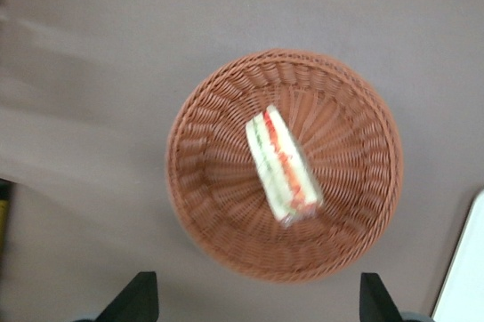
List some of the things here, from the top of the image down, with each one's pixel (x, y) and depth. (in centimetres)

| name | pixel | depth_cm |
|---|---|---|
| brown wicker basket | [348, 135] | 45.9 |
| black and yellow object | [5, 187] | 48.0 |
| wrapped sandwich | [293, 193] | 35.9 |

